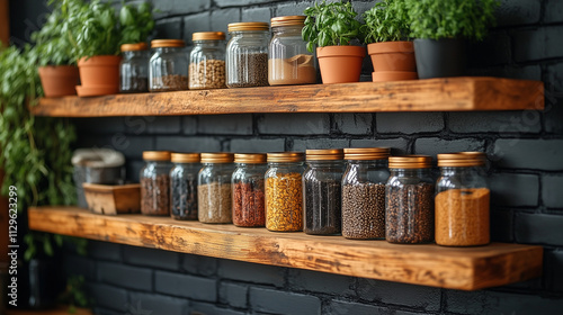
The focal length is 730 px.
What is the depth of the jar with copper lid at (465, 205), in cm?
152.9
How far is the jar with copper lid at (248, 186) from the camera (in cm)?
187.0
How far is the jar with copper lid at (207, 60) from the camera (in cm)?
194.4
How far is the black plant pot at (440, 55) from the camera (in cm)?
147.8
